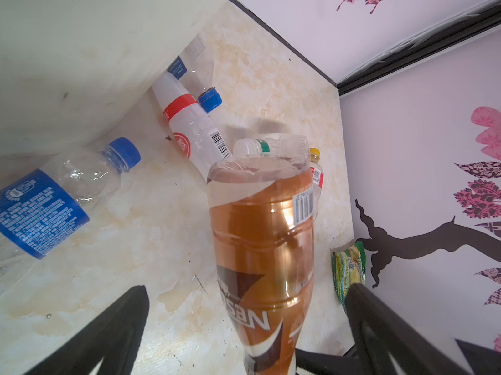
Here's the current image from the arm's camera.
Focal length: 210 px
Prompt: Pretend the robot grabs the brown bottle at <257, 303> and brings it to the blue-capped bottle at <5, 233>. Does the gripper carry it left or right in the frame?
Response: Left.

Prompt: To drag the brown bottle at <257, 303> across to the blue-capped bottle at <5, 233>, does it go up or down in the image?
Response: Up.

